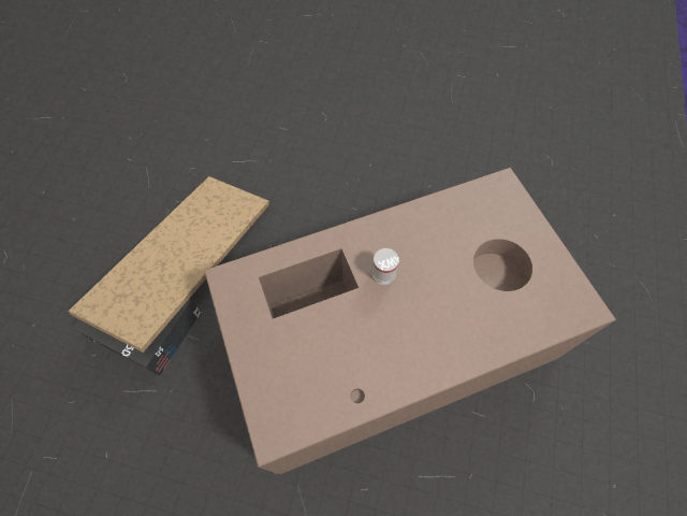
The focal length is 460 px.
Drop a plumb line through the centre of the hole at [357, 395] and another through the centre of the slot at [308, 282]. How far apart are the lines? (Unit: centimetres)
about 6 cm
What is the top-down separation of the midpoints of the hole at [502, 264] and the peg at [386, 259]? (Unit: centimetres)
about 6 cm
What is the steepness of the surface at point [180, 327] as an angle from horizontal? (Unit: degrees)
about 89°
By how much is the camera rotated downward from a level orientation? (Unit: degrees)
about 63°
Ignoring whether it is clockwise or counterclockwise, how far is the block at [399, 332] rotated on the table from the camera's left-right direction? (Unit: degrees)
about 21°
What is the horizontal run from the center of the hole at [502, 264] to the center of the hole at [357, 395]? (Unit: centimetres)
about 10 cm
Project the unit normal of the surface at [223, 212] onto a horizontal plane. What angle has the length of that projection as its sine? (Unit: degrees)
about 13°
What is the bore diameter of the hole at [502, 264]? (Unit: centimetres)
about 3 cm
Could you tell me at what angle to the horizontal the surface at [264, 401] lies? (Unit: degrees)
about 0°
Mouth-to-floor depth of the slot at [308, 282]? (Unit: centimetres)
about 4 cm
